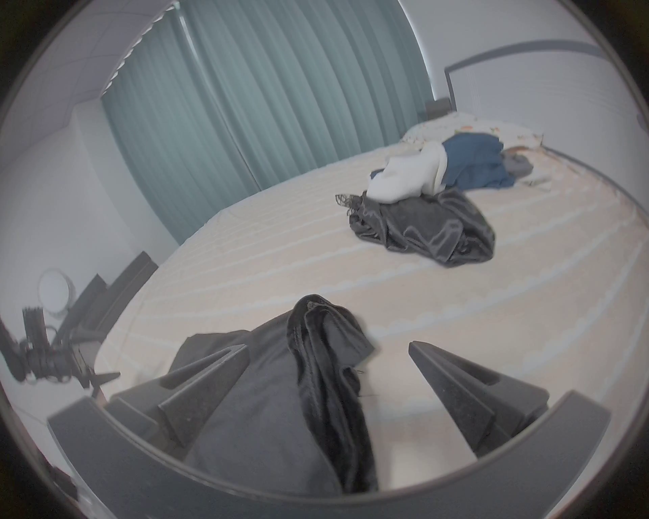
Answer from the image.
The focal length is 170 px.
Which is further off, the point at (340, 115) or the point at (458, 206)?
It would be the point at (340, 115).

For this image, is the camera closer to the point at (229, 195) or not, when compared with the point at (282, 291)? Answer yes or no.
no

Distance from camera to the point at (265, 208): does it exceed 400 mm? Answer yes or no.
yes

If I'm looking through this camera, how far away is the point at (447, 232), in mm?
Estimated at 193 mm.

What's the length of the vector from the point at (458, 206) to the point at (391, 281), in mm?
About 143 mm apart.

